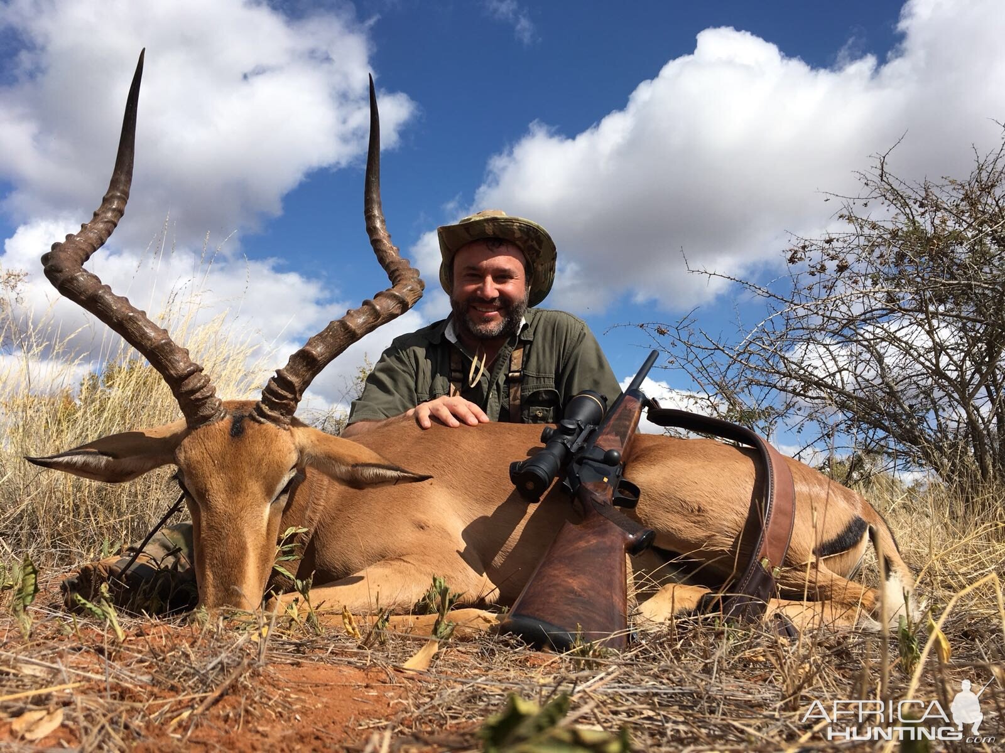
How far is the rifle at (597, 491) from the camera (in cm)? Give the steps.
Endpoints: (657, 352), (528, 639)
Real span ~ 33.3 cm
Span in the image = sqrt((657 - 528)**2 + (639 - 352)**2) = 315 px
Focal length ~ 730 px
Depth = focal length * real span / span in the image = 730 * 33.3 / 315 = 77.2 cm
